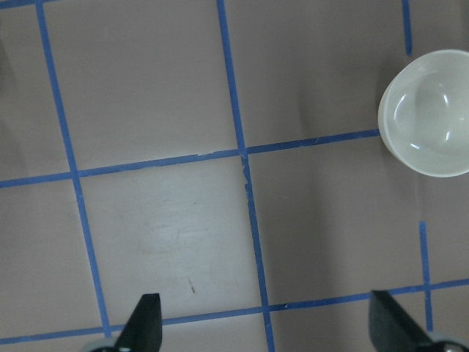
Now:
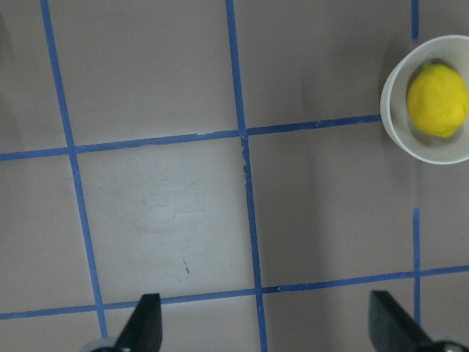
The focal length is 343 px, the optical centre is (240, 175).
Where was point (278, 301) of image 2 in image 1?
[285, 318]
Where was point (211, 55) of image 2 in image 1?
[209, 77]
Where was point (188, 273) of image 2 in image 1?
[194, 292]
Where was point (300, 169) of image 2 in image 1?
[301, 185]
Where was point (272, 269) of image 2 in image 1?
[277, 286]
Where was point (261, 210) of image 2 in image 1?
[264, 227]
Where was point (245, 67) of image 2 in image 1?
[243, 88]
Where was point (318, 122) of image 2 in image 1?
[317, 139]
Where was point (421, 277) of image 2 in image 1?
[432, 291]
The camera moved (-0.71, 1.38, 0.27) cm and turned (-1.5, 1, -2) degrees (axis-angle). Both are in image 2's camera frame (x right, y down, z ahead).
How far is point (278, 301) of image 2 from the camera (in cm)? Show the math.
Same point in image 1: (285, 318)
Lens distortion: small
With the camera's turn undone = (285, 318) rotated by (1.5, -1, 2) degrees = (274, 309)
Parallax in y = 309 - 301 = 8 px, too small to triangulate
Depth by eye ~ 54.3 cm
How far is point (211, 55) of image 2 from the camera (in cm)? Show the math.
Same point in image 1: (209, 77)
Lens distortion: small
With the camera's turn undone = (209, 77) rotated by (1.5, -1, 2) degrees = (206, 66)
Parallax in y = 66 - 55 = 11 px
Pixels from centre = 66 - 175 = -109 px
Depth = (focal length * move down - pixels from centre * move ahead) / parallax = (343 * 1.38 - (-109) * 0.27) / 11 = (473.34 - (-29.43)) / 11 = 502.77 / 11 = 45.7 cm
